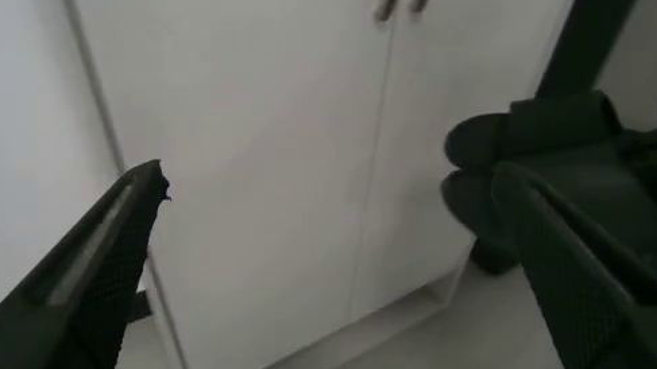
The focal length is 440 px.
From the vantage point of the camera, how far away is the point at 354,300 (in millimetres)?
457

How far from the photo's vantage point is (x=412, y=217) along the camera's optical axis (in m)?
0.425

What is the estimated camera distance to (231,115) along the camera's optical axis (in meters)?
0.234

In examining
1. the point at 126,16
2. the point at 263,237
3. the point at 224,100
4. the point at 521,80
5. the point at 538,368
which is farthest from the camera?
the point at 538,368

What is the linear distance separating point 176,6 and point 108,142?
6.9 cm

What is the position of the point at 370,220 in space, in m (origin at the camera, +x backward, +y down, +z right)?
(-0.381, 0.031, 0.034)

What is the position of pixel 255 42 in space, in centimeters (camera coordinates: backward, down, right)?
(-21.9, -7.2, -3.7)

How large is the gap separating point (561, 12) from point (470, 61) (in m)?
0.110

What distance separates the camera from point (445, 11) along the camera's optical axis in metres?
0.296

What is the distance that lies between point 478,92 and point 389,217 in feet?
0.424

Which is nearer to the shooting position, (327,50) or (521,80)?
(327,50)

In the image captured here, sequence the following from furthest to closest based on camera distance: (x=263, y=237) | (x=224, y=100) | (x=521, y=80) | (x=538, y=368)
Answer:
1. (x=538, y=368)
2. (x=521, y=80)
3. (x=263, y=237)
4. (x=224, y=100)

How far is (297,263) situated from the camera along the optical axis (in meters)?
0.351

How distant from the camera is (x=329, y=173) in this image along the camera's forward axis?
0.313m

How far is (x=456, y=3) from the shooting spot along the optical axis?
0.299m

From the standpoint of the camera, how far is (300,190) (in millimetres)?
303

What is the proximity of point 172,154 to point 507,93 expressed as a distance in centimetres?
30.5

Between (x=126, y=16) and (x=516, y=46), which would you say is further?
(x=516, y=46)

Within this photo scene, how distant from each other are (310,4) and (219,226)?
142 millimetres

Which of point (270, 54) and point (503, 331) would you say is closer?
point (270, 54)

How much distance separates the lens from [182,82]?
205 millimetres

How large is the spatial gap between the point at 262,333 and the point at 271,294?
52 mm

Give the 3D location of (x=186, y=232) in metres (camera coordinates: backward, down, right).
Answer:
(-0.258, 0.029, -0.086)
